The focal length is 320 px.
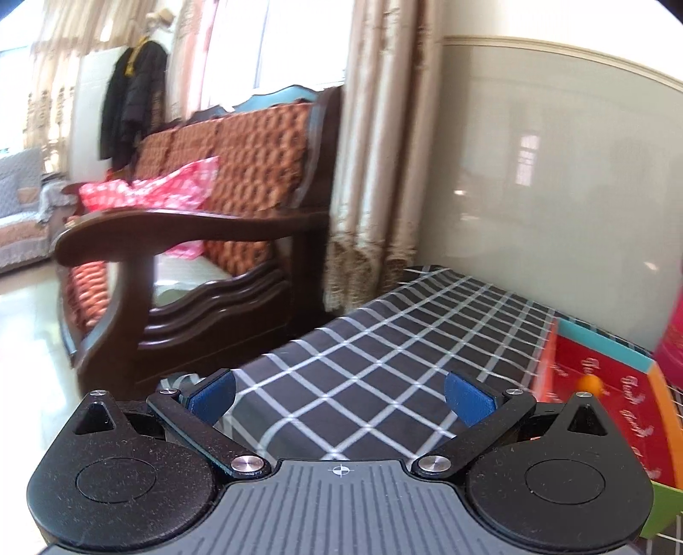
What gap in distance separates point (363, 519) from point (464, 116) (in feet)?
2.349

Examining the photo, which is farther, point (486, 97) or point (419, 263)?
point (419, 263)

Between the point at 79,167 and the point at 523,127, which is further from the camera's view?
the point at 79,167

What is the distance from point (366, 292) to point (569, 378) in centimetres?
42.6

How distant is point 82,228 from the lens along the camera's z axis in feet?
1.083

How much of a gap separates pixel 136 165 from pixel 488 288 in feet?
6.600

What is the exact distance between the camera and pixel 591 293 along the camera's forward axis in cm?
47.1

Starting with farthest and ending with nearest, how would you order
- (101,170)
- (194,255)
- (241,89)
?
1. (101,170)
2. (241,89)
3. (194,255)

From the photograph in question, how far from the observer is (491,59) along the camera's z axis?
1.596ft

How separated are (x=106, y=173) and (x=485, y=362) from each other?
2.291 meters

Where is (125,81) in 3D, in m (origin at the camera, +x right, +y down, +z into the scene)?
(-1.374, -1.357, 1.354)

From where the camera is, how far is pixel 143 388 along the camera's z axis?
19.38 inches

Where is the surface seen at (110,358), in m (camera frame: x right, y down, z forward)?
(-0.390, 0.112, 0.434)

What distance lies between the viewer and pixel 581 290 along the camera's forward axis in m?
0.486

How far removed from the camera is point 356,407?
0.814 feet

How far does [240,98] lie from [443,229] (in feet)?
3.283

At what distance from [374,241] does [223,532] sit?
1.960 ft

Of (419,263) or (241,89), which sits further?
(241,89)

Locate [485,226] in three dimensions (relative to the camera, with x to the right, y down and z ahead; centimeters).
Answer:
(30.0, -13.6, 59.7)

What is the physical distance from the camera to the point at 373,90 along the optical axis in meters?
0.532

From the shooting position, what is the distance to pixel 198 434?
0.226 ft

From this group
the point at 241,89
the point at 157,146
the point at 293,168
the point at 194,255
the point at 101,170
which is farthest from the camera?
the point at 101,170

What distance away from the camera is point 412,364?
0.314 metres
